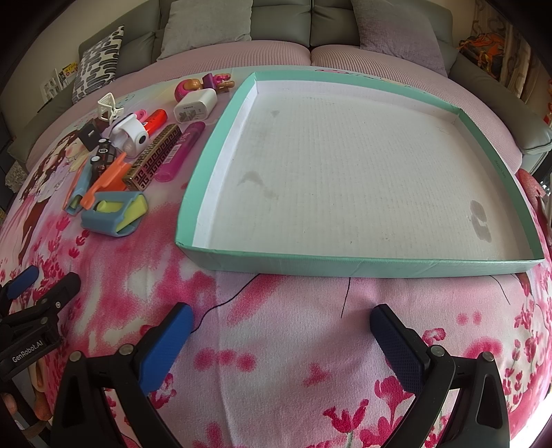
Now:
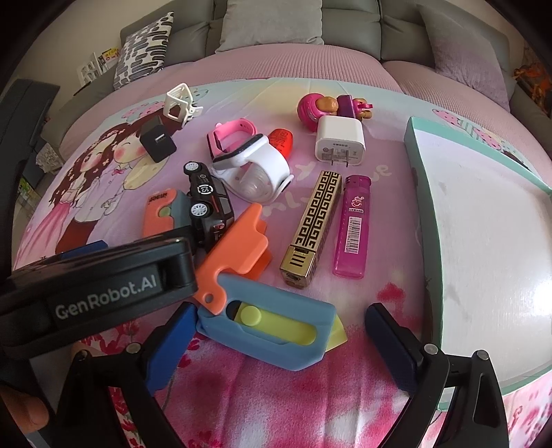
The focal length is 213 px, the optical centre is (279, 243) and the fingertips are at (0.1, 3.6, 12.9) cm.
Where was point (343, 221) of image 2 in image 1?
[171, 148]
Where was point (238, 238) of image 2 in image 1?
[108, 171]
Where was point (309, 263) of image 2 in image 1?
[135, 172]
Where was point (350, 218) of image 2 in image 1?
[175, 146]
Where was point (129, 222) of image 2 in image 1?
[67, 189]
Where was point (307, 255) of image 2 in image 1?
[136, 168]
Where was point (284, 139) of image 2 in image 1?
[157, 114]
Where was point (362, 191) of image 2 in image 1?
[192, 130]
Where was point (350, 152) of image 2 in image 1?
[196, 110]
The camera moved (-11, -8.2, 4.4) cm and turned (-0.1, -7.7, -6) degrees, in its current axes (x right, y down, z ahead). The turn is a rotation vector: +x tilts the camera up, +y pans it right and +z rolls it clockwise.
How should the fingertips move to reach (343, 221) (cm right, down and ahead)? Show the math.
Match in image 1: (171, 148)
Lens distortion: too large to triangulate
Depth by eye ≈ 13.2 cm
Right of the camera = (x − centre x) × depth / focal length = (343 − 279) × 13.2 / 213 = 4.0 cm
Down from the camera = (y − centre y) × depth / focal length = (221 − 243) × 13.2 / 213 = -1.4 cm
From the fingertips = (right, down, depth) − fingertips = (4.0, -1.4, 13.2) − (0.1, 3.6, 12.9) = (3.9, -5.0, 0.3) cm
Between the fingers? no
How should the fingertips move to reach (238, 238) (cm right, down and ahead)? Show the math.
Match in image 1: (108, 171)
Lens distortion: too large to triangulate
Depth by eye ≈ 12.1 cm
Right of the camera = (x − centre x) × depth / focal length = (238 − 279) × 12.1 / 213 = -2.3 cm
Down from the camera = (y − centre y) × depth / focal length = (238 − 243) × 12.1 / 213 = -0.3 cm
From the fingertips = (right, down, depth) − fingertips = (-2.3, -0.3, 12.1) − (0.1, 3.6, 12.9) = (-2.4, -3.9, -0.8) cm
Between the fingers? no
